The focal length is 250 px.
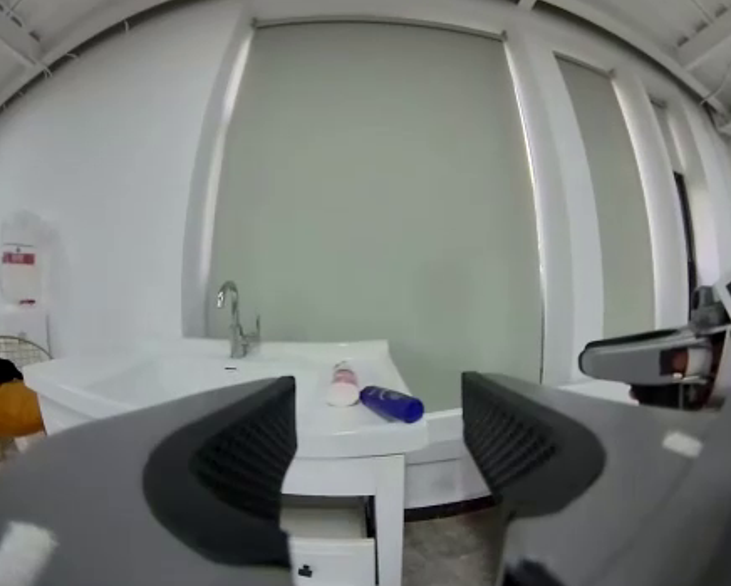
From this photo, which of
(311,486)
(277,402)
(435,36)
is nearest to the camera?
(277,402)

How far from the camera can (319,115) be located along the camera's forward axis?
38.24 inches

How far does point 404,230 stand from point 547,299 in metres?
0.745

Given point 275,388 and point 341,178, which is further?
point 341,178

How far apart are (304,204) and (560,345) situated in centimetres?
127.1

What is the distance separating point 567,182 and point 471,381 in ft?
4.072

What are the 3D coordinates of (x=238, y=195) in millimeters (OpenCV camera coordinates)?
(-554, -407, 980)

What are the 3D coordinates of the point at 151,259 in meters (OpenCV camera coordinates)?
(-0.841, -0.105, 0.827)

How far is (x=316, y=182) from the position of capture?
3.227 ft

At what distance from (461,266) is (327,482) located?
0.886 m

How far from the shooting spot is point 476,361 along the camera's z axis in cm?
102.1

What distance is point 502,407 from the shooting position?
0.070 metres

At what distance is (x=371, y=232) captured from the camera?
0.995 m

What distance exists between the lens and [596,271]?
0.863 m

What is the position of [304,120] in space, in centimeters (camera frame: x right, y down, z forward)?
(-29.0, -77.6, 97.1)

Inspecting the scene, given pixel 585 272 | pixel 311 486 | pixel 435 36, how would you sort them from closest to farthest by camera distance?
pixel 311 486 → pixel 585 272 → pixel 435 36

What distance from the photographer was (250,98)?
37.84 inches

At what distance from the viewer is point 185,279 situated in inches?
33.74

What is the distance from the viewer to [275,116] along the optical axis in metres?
0.968

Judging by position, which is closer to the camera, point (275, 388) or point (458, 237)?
point (275, 388)

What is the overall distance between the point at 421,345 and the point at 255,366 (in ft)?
2.041

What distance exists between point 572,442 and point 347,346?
83.9cm

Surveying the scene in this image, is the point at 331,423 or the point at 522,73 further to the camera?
the point at 522,73
